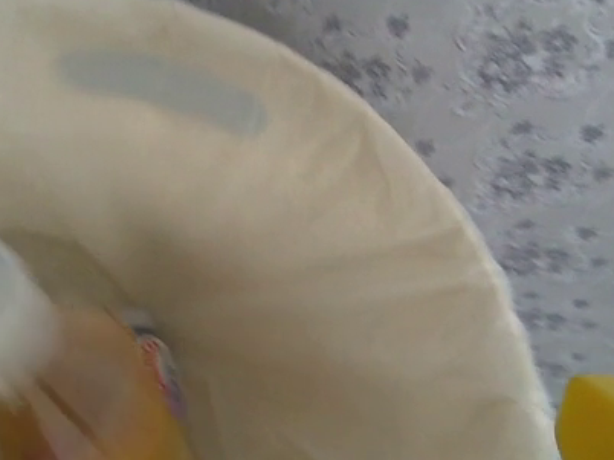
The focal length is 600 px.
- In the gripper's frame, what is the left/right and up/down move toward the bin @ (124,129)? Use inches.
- In the end effector's frame, pointing the fingers straight at the bin @ (124,129) calls for a shift of 2.4 in to the left and 0.9 in down.
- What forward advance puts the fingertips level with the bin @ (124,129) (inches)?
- Along the tool axis, the bin @ (124,129) sits beyond the tool tip by 7.3 in.
